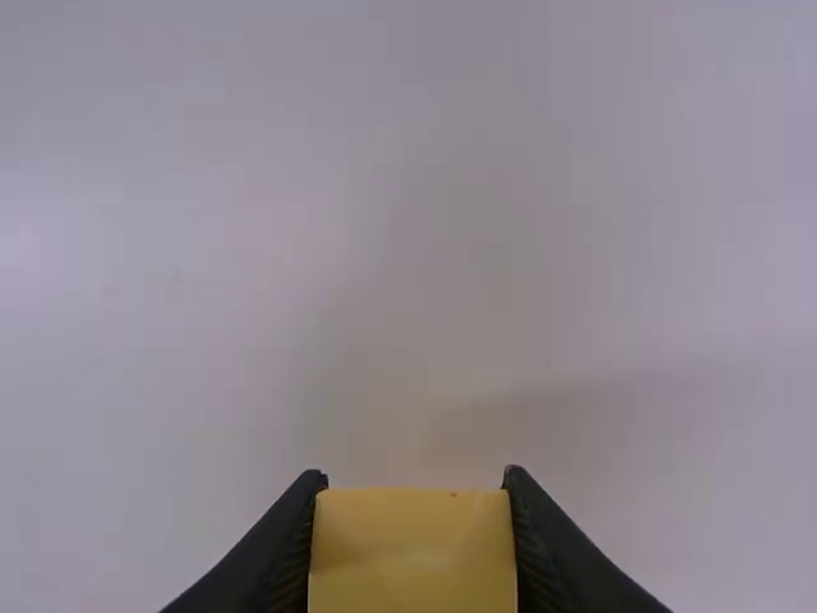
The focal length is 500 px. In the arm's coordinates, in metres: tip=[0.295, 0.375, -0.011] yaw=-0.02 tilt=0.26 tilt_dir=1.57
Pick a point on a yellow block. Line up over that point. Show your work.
Yellow block: at (392, 549)
Going straight down, the gripper lands at: (413, 496)
Error right in the picture: about -0.003 m
Error up in the picture: about 0.003 m
Picture right, in the arm's axes = (cos(yaw), sin(yaw)) = (cos(-0.02), sin(-0.02)) = (1.000, -0.020)
Picture up, in the arm's axes = (-sin(yaw), cos(yaw)) = (0.020, 1.000)
Move = error right * picture right + error up * picture up = -0.003 * (1.000, -0.020) + 0.003 * (0.020, 1.000) = (-0.003, 0.003) m
Goal = tip + move = (0.295, 0.375) + (-0.003, 0.003) = (0.292, 0.378) m
Length of the move = sqrt((-0.003)^2 + 0.003^2) = 0.004 m
Lined up before the move (within 0.02 m)? 0.004 < 0.02, so yes
